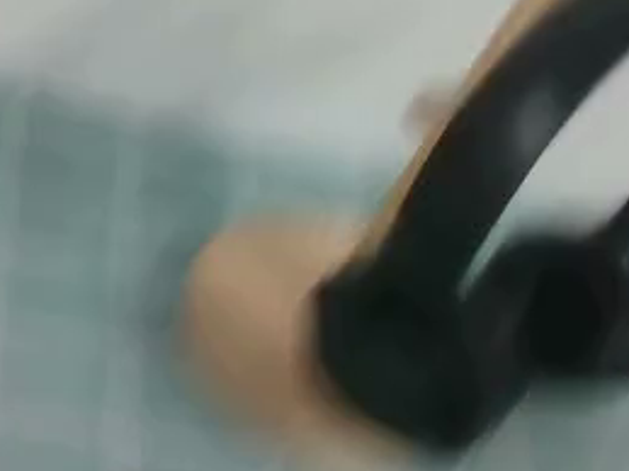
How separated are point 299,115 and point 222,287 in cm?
12.1

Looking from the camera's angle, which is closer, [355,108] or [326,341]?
[326,341]

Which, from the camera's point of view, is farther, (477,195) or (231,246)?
(231,246)

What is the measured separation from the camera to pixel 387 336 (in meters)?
0.452

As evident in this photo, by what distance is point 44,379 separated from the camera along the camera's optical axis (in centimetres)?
51.3

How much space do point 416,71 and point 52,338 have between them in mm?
209

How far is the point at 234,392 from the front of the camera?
0.527m

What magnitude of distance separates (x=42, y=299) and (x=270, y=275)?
0.087m

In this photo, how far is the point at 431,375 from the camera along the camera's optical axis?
453mm

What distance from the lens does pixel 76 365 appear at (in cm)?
52.3

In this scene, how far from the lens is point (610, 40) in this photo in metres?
0.417

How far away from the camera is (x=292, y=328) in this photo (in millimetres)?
534

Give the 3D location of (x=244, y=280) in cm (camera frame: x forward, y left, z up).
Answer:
(55.9, 2.7, -1.7)

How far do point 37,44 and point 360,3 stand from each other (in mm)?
137

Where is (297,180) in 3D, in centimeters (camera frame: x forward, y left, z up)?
(65.3, 0.7, 2.4)

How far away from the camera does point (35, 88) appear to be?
2.049 ft

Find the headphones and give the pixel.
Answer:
(528,93)
